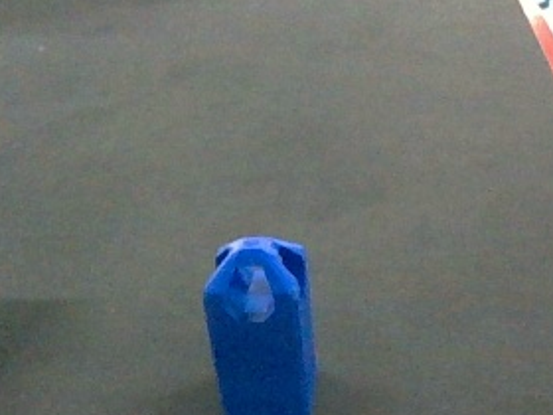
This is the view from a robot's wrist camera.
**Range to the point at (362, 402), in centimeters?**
41.7 centimeters.

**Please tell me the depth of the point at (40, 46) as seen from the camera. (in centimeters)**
111.4 centimeters or so.

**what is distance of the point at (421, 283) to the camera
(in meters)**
The depth is 0.521 meters.

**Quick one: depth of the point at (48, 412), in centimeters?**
Around 44.1 centimeters.

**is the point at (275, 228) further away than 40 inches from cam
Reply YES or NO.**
NO

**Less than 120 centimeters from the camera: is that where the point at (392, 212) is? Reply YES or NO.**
YES

